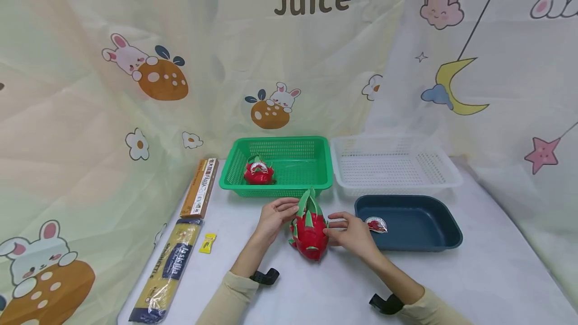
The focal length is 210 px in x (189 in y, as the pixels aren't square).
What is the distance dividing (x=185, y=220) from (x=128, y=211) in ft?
0.554

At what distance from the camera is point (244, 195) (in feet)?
2.306

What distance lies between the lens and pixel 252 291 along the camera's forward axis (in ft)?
1.511

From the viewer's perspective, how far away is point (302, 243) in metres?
0.516

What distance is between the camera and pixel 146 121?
0.564m

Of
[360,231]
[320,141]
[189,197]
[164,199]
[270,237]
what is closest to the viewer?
[360,231]

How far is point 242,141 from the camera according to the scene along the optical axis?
80.4 cm

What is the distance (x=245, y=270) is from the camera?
0.472 metres

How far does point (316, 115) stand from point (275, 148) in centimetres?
21.5

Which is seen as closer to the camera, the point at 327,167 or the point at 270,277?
the point at 270,277

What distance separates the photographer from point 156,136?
0.609 metres

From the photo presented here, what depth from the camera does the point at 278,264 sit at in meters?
0.549

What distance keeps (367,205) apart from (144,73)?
0.747 metres

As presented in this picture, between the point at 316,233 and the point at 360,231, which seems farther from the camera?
the point at 316,233

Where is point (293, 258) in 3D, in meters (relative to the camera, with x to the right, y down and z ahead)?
(0.017, 0.285, 0.559)

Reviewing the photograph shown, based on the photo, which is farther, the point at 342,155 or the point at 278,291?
the point at 342,155

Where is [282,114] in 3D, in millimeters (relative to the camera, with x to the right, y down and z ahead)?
(-17, -172, 689)

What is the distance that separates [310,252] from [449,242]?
372mm

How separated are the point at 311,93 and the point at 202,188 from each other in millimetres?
501

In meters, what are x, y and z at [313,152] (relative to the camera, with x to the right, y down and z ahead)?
(0.100, -0.043, 0.819)

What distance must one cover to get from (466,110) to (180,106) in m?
0.835

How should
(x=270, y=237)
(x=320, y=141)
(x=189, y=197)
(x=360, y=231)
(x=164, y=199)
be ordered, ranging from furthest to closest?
(x=320, y=141), (x=189, y=197), (x=164, y=199), (x=270, y=237), (x=360, y=231)

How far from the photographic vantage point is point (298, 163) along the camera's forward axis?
826 millimetres
